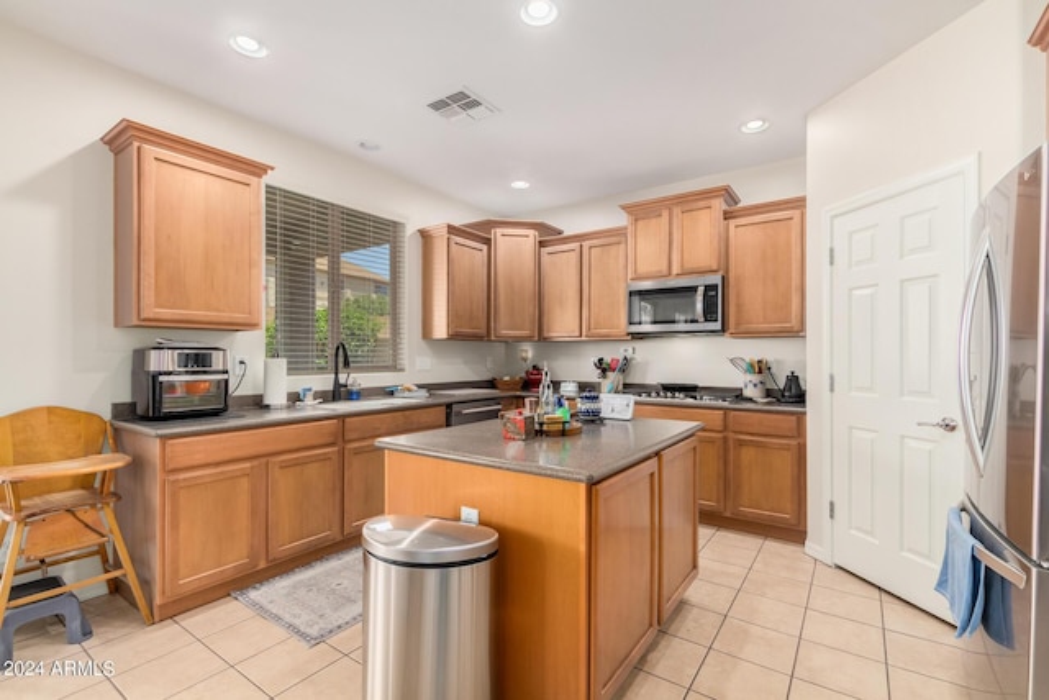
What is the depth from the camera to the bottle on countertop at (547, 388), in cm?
223.0
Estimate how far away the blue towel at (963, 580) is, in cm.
147.2
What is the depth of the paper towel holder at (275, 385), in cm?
327.0
